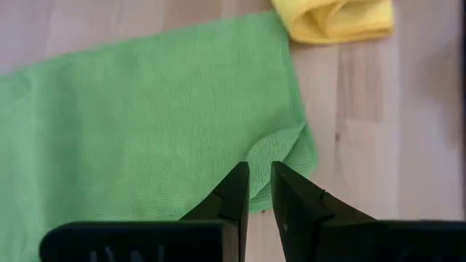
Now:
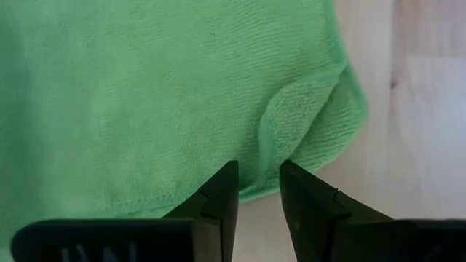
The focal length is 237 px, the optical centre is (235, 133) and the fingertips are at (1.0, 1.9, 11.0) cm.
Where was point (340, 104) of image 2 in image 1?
[300, 153]
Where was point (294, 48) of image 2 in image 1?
[269, 114]
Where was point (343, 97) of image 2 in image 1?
[302, 148]
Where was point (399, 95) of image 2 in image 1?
[341, 146]
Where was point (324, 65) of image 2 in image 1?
[289, 125]
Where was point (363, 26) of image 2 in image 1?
[317, 97]
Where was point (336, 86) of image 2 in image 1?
[297, 140]
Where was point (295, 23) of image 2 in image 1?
[271, 97]
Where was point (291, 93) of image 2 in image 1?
[266, 144]
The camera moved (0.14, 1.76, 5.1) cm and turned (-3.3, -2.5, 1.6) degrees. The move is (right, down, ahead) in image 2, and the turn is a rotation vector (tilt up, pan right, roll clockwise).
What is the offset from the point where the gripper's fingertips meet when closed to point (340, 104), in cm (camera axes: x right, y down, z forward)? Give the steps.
Same point in image 1: (300, 153)
Lens distortion: small
Corrected for the turn = (300, 153) rotated by (3.3, 2.5, -1.6) degrees = (311, 137)
Parallax in y = 137 - 104 = 33 px
Pixels from centre = 137 - 133 = 4 px
Depth = (focal length · move down - pixels from centre · move ahead) / parallax = (237 · 1.76 - 4 · 5.1) / 33 = (417.12 - 20.4) / 33 = 396.72 / 33 = 12.0 cm
Right of the camera = (x - centre x) · depth / focal length = (340 - 235) · 12.0 / 237 = 5.3 cm
Down from the camera = (y - centre y) · depth / focal length = (104 - 133) · 12.0 / 237 = -1.5 cm
Offset = (right, down, depth) - fingertips = (5.3, -1.5, 12.0) - (1.0, 1.9, 11.0) = (4.3, -3.4, 1.0) cm
Is that point where the fingertips would close? no
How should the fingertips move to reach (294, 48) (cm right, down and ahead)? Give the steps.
Same point in image 1: (269, 114)
Lens distortion: small
Corrected for the turn = (269, 114) rotated by (3.3, 2.5, -1.6) degrees = (279, 99)
Parallax in y = 99 - 48 = 51 px
Pixels from centre = 99 - 133 = -34 px
Depth = (focal length · move down - pixels from centre · move ahead) / parallax = (237 · 1.76 - (-34) · 5.1) / 51 = (417.12 - (-173.4)) / 51 = 590.52 / 51 = 11.6 cm
Right of the camera = (x - centre x) · depth / focal length = (294 - 235) · 11.6 / 237 = 2.9 cm
Down from the camera = (y - centre y) · depth / focal length = (48 - 133) · 11.6 / 237 = -4.2 cm
Offset = (right, down, depth) - fingertips = (2.9, -4.2, 11.6) - (1.0, 1.9, 11.0) = (1.9, -6.1, 0.6) cm
Is that point where the fingertips would close? no
